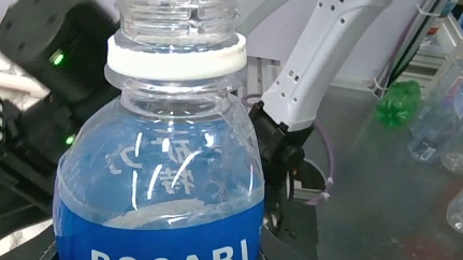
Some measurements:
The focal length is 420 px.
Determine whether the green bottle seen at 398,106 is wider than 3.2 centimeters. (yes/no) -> yes
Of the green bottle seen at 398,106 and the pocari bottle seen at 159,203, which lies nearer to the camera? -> the pocari bottle
